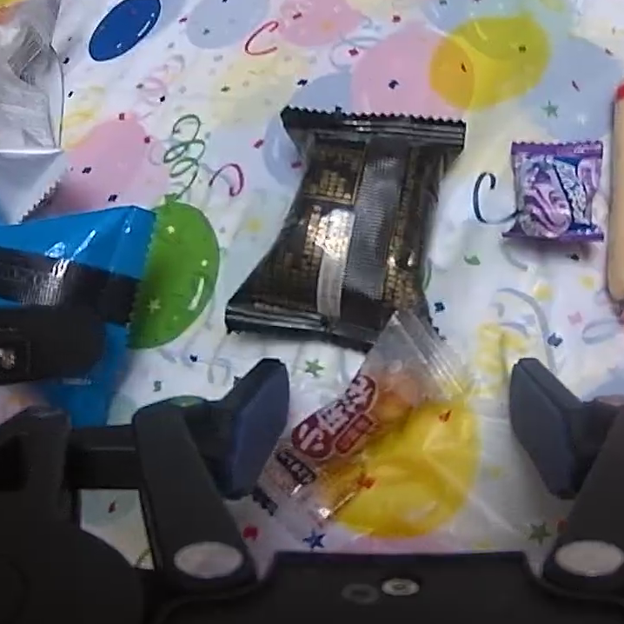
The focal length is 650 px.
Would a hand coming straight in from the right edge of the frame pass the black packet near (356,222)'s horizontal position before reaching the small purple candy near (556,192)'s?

No.

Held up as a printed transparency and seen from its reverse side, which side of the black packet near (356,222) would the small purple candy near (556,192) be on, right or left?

Left.

